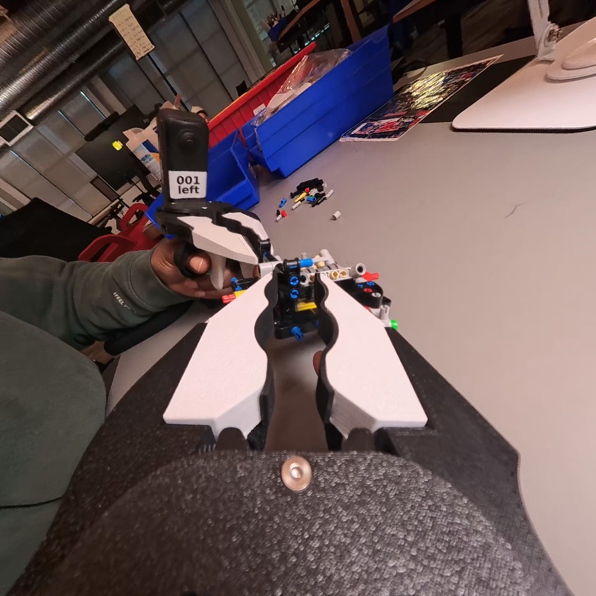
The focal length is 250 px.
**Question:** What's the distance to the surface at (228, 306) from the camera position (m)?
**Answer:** About 0.103 meters

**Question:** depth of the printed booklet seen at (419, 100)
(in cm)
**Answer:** About 41.7 centimeters

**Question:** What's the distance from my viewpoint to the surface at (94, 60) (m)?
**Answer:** About 4.306 meters

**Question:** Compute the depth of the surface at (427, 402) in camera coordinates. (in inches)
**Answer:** About 2.6 inches

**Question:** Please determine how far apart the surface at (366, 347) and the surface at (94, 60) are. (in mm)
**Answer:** About 6860 millimeters

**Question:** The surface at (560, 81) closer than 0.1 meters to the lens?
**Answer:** No

